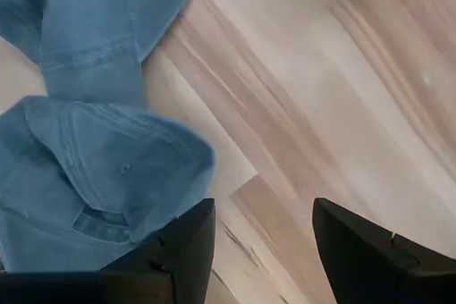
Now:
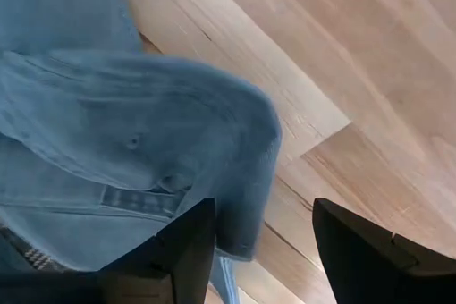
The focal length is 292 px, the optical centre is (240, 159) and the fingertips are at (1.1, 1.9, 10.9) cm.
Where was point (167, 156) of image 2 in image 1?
[138, 187]
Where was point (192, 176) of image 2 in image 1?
[149, 210]
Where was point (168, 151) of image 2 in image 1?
[141, 183]
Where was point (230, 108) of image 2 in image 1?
[190, 156]
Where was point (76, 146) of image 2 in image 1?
[92, 160]
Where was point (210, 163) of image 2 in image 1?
[166, 199]
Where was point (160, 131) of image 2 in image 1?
[141, 165]
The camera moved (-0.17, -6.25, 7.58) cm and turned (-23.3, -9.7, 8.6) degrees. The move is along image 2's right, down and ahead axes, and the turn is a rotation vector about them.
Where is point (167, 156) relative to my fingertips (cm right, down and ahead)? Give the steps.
Same point in image 1: (138, 187)
Lens distortion: small
Corrected for the turn = (138, 187) rotated by (23.3, 9.7, -8.6) degrees = (185, 78)
Parallax in y = 78 - 156 = -78 px
Pixels from centre = 78 - 159 = -81 px
Depth = (focal length * move down - pixels from centre * move ahead) / parallax = (292 * (-6.25) - (-81) * 7.58) / (-78) = (-1825 - (-613.98)) / (-78) = -1211.02 / (-78) = 15.5 cm
Right of the camera = (x - centre x) * depth / focal length = (167 - 240) * 15.5 / 292 = -3.9 cm
Down from the camera = (y - centre y) * depth / focal length = (156 - 159) * 15.5 / 292 = -0.2 cm
From the fingertips = (right, down, depth) - fingertips = (-3.9, -0.2, 15.5) - (1.1, 1.9, 10.9) = (-5.0, -2.1, 4.6) cm
If I closed now, would that point be between the fingertips? no
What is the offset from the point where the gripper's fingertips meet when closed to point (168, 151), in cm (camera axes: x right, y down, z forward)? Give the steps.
Same point in image 1: (141, 183)
Lens distortion: small
Corrected for the turn = (141, 183) rotated by (23.3, 9.7, -8.6) degrees = (187, 74)
Parallax in y = 74 - 151 = -77 px
Pixels from centre = 74 - 159 = -85 px
Depth = (focal length * move down - pixels from centre * move ahead) / parallax = (292 * (-6.25) - (-85) * 7.58) / (-77) = (-1825 - (-644.3)) / (-77) = -1180.7 / (-77) = 15.3 cm
Right of the camera = (x - centre x) * depth / focal length = (168 - 240) * 15.3 / 292 = -3.8 cm
Down from the camera = (y - centre y) * depth / focal length = (151 - 159) * 15.3 / 292 = -0.4 cm
From the fingertips = (right, down, depth) - fingertips = (-3.8, -0.4, 15.3) - (1.1, 1.9, 10.9) = (-4.9, -2.3, 4.4) cm
If I closed now, would that point be between the fingertips? no
